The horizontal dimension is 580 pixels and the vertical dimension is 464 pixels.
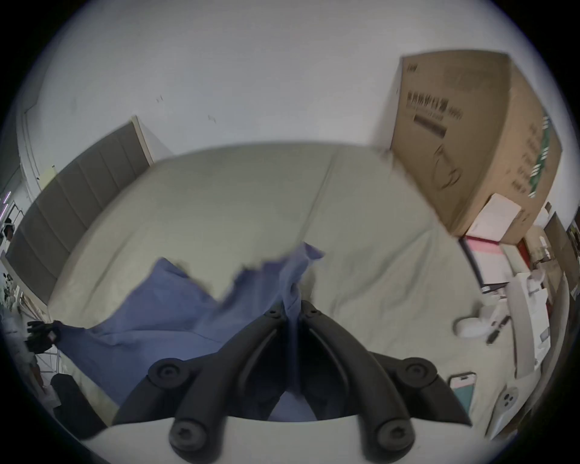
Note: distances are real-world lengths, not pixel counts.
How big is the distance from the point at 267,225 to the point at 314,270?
0.147m

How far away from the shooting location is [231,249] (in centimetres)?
33.4

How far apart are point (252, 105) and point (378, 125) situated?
24.50 inches

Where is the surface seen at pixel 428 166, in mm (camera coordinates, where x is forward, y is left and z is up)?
(422, -464, 221)

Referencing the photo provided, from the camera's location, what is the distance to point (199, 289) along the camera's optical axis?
0.885ft

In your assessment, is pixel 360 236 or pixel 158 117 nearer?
pixel 360 236

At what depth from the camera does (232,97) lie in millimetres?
640

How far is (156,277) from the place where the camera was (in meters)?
0.281

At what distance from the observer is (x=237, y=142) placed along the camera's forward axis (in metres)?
0.819

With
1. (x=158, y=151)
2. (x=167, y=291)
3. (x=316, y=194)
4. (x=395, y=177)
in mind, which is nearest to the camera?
(x=167, y=291)

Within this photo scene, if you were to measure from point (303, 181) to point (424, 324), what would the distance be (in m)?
0.464

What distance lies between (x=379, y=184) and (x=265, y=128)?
0.615 meters

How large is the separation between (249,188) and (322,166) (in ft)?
0.874

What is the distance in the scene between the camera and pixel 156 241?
360 millimetres

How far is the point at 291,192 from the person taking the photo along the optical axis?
456 millimetres

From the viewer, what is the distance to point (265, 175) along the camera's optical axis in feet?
1.745

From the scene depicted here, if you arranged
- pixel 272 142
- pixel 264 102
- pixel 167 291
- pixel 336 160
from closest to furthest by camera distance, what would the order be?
pixel 167 291
pixel 336 160
pixel 264 102
pixel 272 142

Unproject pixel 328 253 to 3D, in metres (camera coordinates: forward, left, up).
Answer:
(0.314, -0.072, -0.040)

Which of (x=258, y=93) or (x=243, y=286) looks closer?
(x=243, y=286)

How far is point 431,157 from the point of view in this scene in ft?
1.317

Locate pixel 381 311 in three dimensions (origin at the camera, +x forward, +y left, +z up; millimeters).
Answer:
(230, -147, -127)

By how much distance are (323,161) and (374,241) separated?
38.8 centimetres

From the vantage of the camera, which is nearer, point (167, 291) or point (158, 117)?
point (167, 291)
